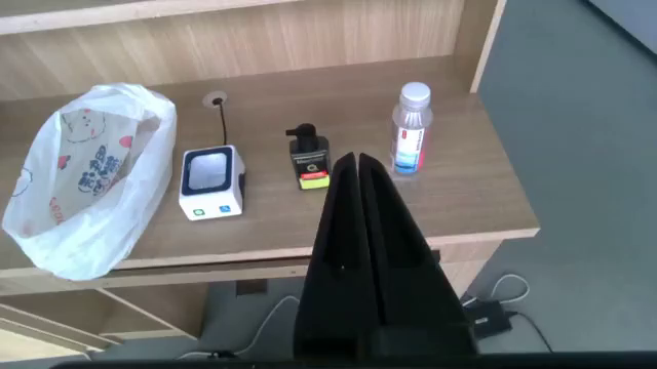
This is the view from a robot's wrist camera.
Camera distance of the point at 106,283? Measure in cm. 57.2
dist the point at 324,157 to the point at 183,174? Measure in cm. 22.4
How far from the camera would you say the point at 211,172 is? Measure in cm. 53.2
what is distance between the point at 211,172 and the point at 106,283
Measure in cm. 27.7
How far is the point at 225,274 to the point at 167,264? Measure in cm. 8.7
depth from camera for the point at 183,174
Measure in cm. 52.4
Guess how far the point at 324,157 is from the lens. Measure in cm. 51.1
